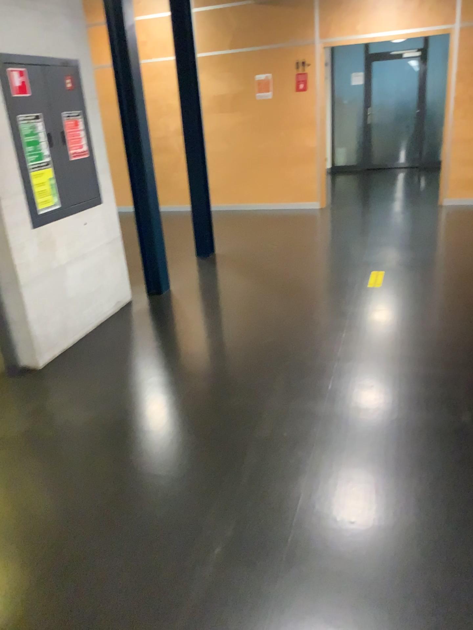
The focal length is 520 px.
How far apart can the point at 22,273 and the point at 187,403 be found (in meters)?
1.26

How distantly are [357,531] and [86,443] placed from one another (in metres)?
1.32

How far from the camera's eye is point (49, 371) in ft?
10.6

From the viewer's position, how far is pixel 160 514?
2000 mm

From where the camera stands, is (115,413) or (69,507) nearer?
(69,507)

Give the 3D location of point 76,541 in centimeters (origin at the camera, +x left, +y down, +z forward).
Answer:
(58, 86, 191)

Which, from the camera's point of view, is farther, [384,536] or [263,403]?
[263,403]

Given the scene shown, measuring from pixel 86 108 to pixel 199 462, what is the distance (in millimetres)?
2637

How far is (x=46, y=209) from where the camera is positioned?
3.26 m

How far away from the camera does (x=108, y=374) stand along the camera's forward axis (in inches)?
124

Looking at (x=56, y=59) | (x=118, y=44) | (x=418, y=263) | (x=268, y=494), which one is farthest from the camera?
(x=418, y=263)

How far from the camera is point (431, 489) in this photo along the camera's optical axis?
6.59ft

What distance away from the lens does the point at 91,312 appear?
3.82 m

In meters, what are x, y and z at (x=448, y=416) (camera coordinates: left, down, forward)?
(-1.01, 0.51, 2.46)

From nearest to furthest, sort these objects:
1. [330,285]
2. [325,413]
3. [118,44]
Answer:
[325,413], [118,44], [330,285]

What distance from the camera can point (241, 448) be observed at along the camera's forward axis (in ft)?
7.72

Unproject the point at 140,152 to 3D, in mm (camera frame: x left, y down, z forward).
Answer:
(754, -1235, 4125)

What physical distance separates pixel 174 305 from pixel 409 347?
5.99 feet

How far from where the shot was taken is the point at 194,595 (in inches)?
65.2

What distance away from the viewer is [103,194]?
390cm

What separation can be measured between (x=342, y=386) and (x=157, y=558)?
54.0 inches

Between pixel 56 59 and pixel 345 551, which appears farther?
pixel 56 59

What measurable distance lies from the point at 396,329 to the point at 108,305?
2.14 meters
